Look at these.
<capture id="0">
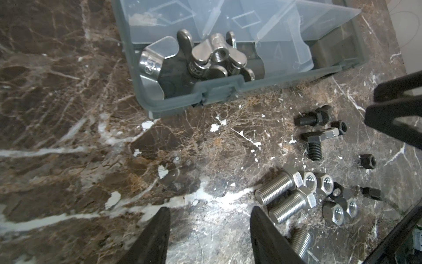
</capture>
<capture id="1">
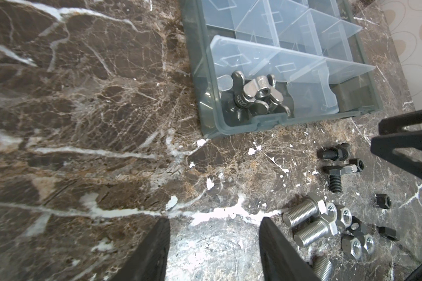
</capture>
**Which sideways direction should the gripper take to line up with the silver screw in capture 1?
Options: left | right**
right

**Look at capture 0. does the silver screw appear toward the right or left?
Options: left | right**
right

